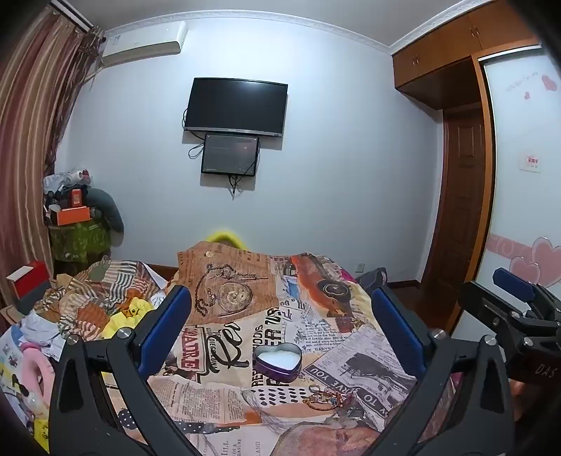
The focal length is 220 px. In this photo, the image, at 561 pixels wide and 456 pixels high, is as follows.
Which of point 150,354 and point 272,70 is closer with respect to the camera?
point 150,354

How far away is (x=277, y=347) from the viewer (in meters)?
0.416

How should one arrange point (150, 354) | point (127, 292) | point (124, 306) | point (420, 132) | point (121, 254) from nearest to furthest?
point (150, 354) < point (124, 306) < point (127, 292) < point (121, 254) < point (420, 132)

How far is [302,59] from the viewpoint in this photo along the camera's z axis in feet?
4.660

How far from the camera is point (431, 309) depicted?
1586 mm

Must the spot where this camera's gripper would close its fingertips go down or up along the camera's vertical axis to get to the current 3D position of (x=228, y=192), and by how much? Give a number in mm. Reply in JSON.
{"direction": "up", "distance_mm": 290}

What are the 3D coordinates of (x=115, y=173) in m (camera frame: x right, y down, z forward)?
(-1.375, -0.438, 1.355)

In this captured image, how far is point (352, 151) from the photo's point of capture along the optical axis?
1.666 m

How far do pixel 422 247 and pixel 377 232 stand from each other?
2.393 feet

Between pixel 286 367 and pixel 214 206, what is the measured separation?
140.0cm

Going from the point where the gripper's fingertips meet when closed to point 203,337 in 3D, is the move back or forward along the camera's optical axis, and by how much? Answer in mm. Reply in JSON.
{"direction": "forward", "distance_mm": 296}

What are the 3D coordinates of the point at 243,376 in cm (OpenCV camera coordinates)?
(-7.4, 29.7, 34.6)

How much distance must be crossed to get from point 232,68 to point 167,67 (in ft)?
1.890

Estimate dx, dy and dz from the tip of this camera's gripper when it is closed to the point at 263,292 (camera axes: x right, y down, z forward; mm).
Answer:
(-63, 205, 623)

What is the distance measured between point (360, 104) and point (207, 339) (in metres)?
1.967

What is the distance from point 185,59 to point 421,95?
7.324ft

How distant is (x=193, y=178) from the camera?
150.6cm

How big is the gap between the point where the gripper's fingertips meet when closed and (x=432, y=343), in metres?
0.094

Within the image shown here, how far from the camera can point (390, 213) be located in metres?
1.855

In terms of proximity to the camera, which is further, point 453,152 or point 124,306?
point 453,152

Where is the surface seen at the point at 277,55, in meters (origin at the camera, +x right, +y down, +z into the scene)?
(-0.027, -1.424, 1.382)

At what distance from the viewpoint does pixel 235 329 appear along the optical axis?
1.655ft

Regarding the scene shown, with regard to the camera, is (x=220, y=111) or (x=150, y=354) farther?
(x=220, y=111)

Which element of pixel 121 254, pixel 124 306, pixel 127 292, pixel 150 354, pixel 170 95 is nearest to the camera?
pixel 150 354

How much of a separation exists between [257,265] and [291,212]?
792 mm

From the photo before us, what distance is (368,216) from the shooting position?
1.818m

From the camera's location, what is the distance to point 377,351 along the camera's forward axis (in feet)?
1.350
